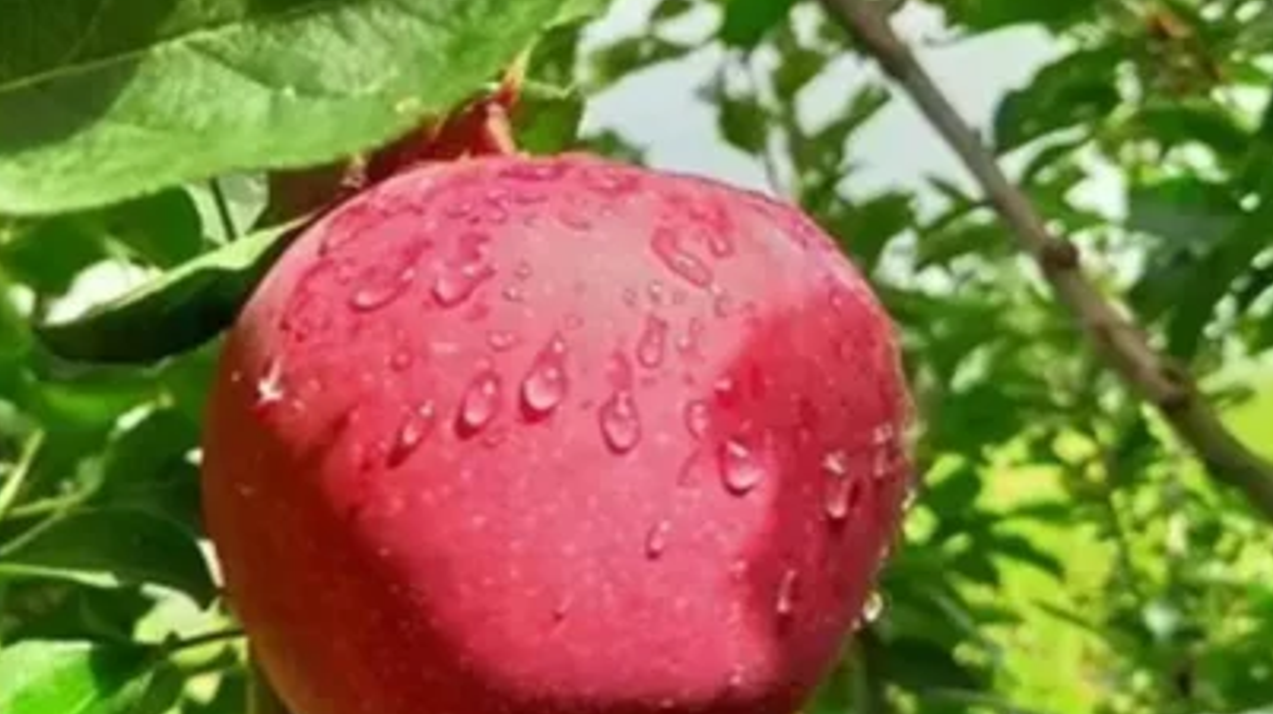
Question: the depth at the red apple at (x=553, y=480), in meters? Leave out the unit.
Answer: 0.472

